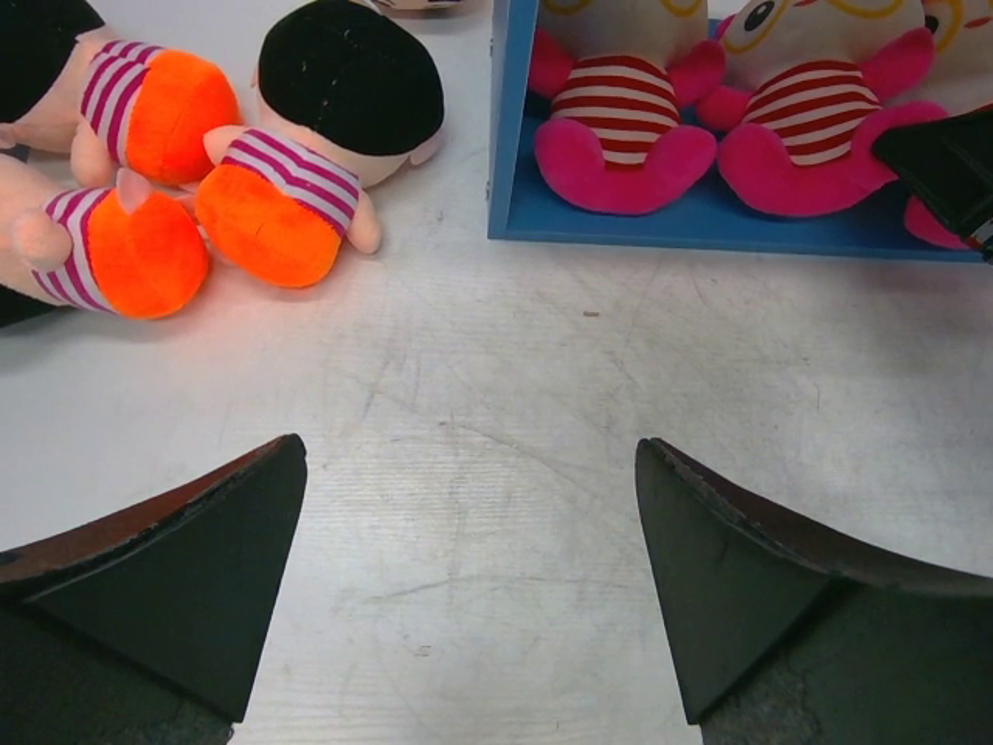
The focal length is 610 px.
Horizontally, is the gripper to the left or right of the plush toy at <618, 65> in the frame?
Answer: Left.
Determine whether the gripper lies to the right or left of the doll at <98, 97> in image coordinates.
Answer: Right.
To move the doll at <98, 97> onto the spot where the peach-headed toy at <801, 115> is, which way and how far in camera left/right, up/down and forward/back? [m]
Answer: Right: 0.428 meters, down: 0.008 meters, forward: 0.009 meters.
